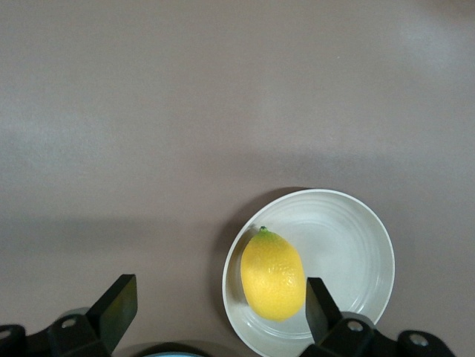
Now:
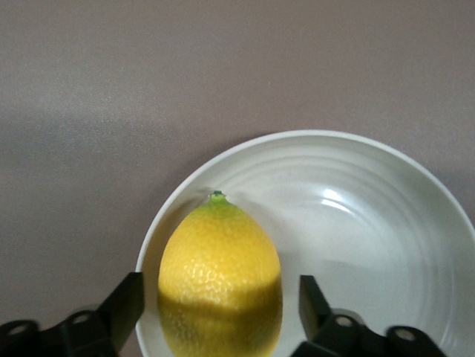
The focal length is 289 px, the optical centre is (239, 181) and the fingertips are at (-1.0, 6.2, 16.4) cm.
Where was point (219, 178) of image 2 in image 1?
[260, 218]
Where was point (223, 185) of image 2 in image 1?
[262, 221]
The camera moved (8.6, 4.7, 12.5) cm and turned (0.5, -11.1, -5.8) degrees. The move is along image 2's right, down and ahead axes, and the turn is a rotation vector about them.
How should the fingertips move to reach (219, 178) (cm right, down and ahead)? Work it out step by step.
Same point in image 1: (260, 218)
Lens distortion: small
Corrected for the turn = (260, 218) rotated by (-0.5, 11.1, 5.8) degrees = (314, 227)
Disparity in x = 314 − 219 = 95 px
Pixels from centre = 314 − 239 = 75 px
Depth = (focal length × move right − pixels from centre × move ahead) ÷ disparity = (289 × 8.6 − 75 × 12.5) ÷ 95 = (2485.4 − 937.5) ÷ 95 = 1547.9 ÷ 95 = 16.3 cm
Right of the camera = (x − centre x) × depth ÷ focal length = (219 − 239) × 16.3 ÷ 289 = -1.1 cm
Down from the camera = (y − centre y) × depth ÷ focal length = (178 − 181) × 16.3 ÷ 289 = -0.2 cm
From the fingertips = (right, down, depth) − fingertips = (-1.1, -0.2, 16.3) − (-1.0, 6.2, 16.4) = (-0.1, -6.4, -0.1) cm
Between the fingers? no
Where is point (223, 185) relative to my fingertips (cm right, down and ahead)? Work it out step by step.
Same point in image 1: (262, 221)
Lens distortion: small
Corrected for the turn = (262, 221) rotated by (-0.5, 11.1, 5.8) degrees = (315, 230)
Disparity in x = 315 − 223 = 92 px
Pixels from centre = 315 − 239 = 76 px
Depth = (focal length × move right − pixels from centre × move ahead) ÷ disparity = (289 × 8.6 − 76 × 12.5) ÷ 92 = (2485.4 − 950) ÷ 92 = 1535.4 ÷ 92 = 16.7 cm
Right of the camera = (x − centre x) × depth ÷ focal length = (223 − 239) × 16.7 ÷ 289 = -0.9 cm
Down from the camera = (y − centre y) × depth ÷ focal length = (185 − 181) × 16.7 ÷ 289 = 0.2 cm
From the fingertips = (right, down, depth) − fingertips = (-0.9, 0.2, 16.7) − (-1.0, 6.2, 16.4) = (0.1, -6.0, 0.3) cm
Between the fingers? no
